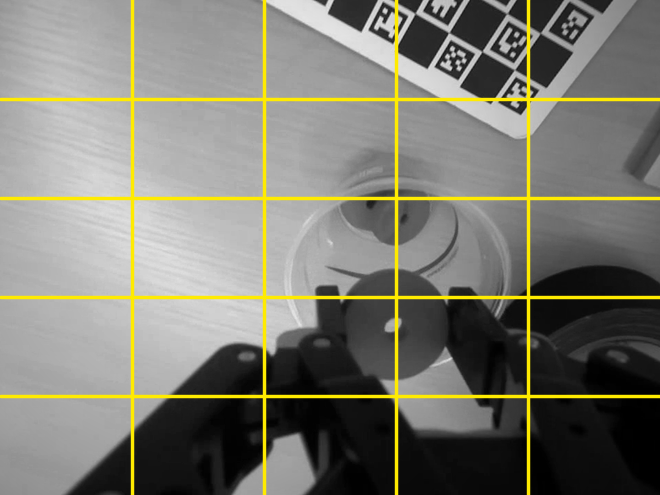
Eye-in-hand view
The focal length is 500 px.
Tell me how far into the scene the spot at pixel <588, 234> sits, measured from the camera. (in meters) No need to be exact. Approximately 0.32 meters
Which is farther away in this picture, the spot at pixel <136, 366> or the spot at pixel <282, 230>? The spot at pixel <136, 366>
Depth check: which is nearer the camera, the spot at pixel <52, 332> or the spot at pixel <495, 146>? The spot at pixel <495, 146>
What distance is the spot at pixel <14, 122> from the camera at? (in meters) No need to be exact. Approximately 0.30 meters
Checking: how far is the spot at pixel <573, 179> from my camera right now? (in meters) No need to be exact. Approximately 0.30 meters
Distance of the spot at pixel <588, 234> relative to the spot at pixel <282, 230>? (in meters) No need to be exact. Approximately 0.19 meters
